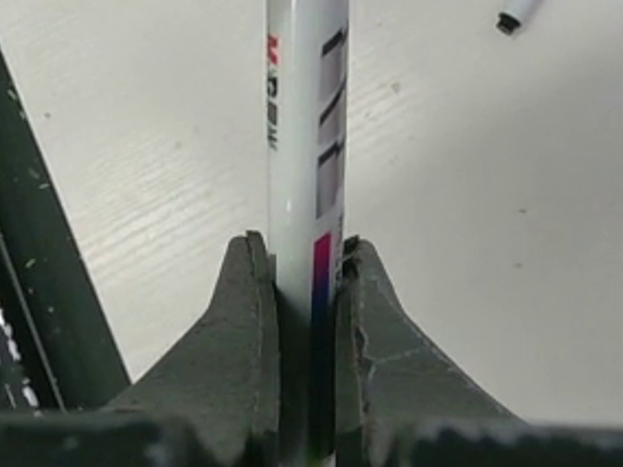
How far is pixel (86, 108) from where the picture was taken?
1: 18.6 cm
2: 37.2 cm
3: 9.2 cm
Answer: 2
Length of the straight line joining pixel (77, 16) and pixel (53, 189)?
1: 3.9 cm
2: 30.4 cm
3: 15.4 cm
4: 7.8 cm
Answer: 4
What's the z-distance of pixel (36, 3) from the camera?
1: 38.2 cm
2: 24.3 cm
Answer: 1
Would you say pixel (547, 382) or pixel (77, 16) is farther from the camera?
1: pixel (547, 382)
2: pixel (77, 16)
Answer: 2
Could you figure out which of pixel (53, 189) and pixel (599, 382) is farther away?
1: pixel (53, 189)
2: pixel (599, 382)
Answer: 1
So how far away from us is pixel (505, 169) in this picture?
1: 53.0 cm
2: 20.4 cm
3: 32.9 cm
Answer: 3
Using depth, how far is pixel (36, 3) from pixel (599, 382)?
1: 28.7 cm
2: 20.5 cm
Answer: 1
